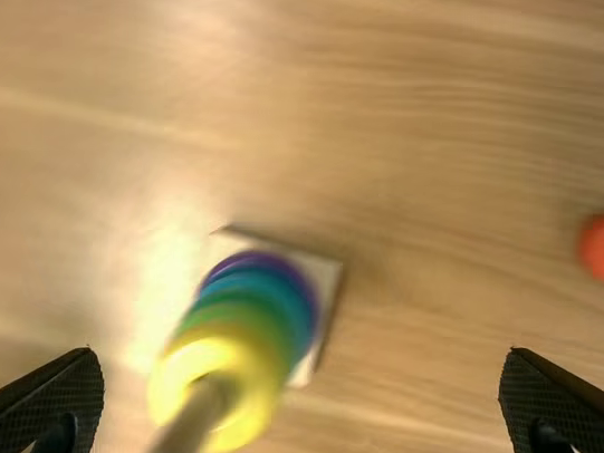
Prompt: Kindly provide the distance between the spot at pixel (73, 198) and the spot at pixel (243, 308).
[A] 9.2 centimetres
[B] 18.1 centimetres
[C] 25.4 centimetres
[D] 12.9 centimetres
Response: [B] 18.1 centimetres

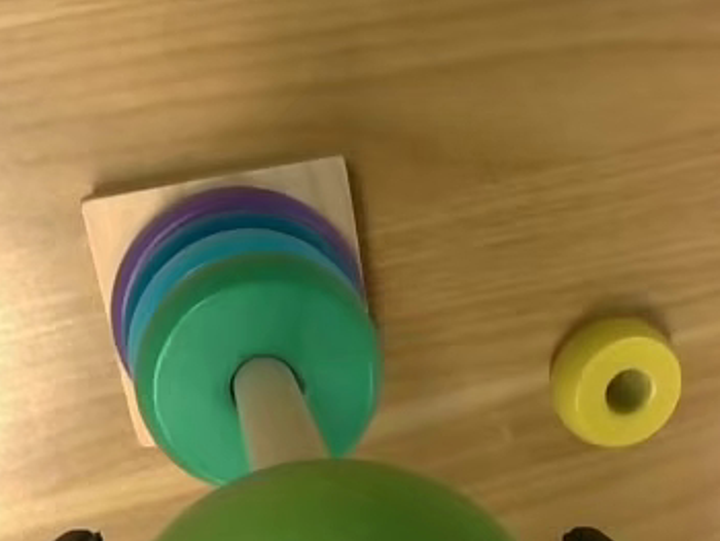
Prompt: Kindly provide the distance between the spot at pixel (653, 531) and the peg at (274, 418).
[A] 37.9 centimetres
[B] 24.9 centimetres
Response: [B] 24.9 centimetres

